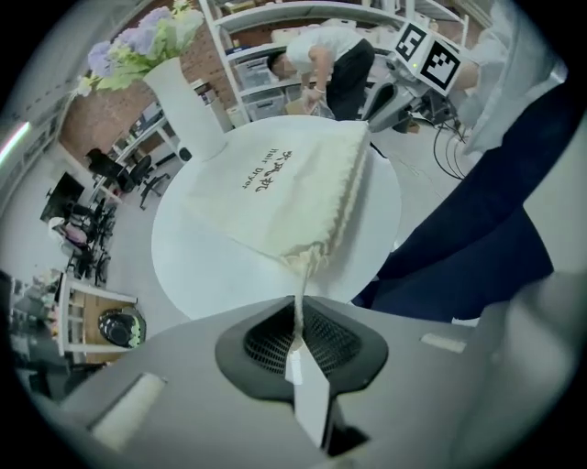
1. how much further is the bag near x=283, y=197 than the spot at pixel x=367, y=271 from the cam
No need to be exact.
Roughly 5 centimetres.
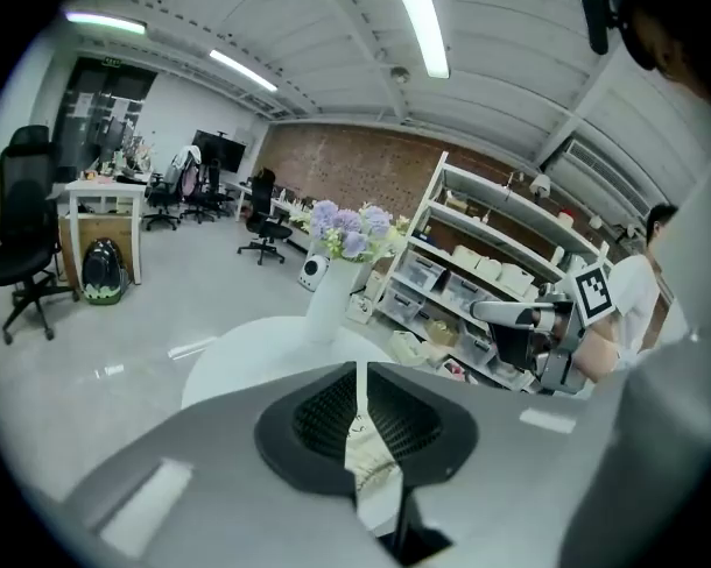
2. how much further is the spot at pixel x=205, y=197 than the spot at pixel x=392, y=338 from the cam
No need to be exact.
Roughly 77 centimetres.
